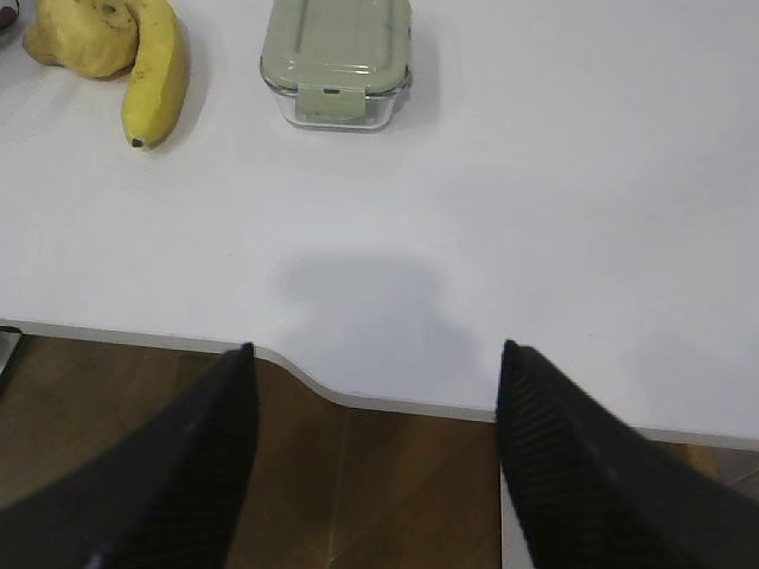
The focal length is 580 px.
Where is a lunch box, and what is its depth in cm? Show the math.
Position in the image: (338, 59)
Endpoints: (260, 66), (410, 66)
Span in pixels = 410 - 260 = 150 px
True span ~ 10.2 cm
Depth = focal length * true span / span in pixels = 580 * 10.2 / 150 = 39.4 cm
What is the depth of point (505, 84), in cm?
48.5
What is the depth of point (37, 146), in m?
0.404
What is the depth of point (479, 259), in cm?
38.2
